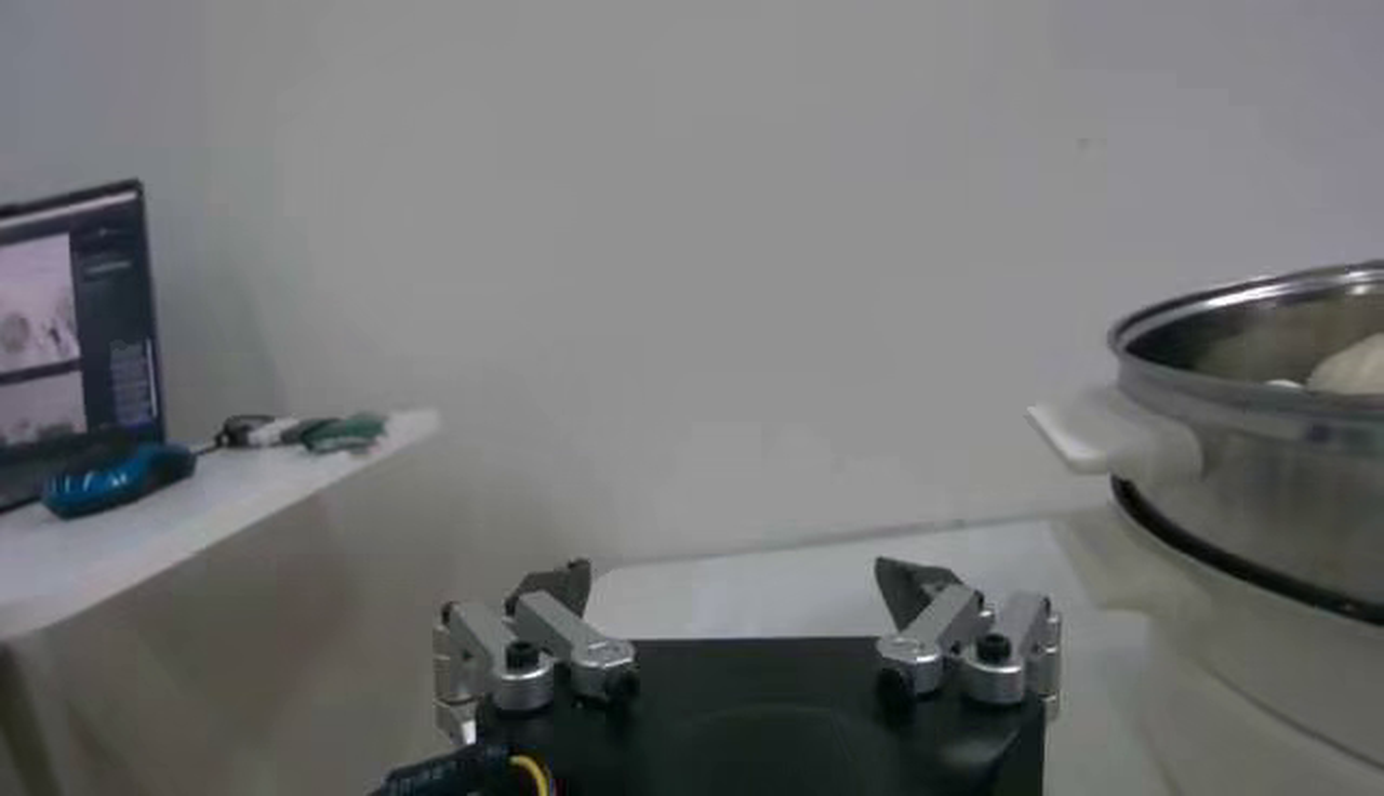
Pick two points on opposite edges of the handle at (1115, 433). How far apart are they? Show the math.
Physical span ≈ 7.5 cm
Endpoints: (1029, 417), (1201, 450)
Span in pixels = √((1201 − 1029)² + (450 − 417)²) = 175 px
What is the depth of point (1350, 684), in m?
0.228
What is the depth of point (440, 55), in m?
0.656
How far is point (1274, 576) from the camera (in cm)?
24.2
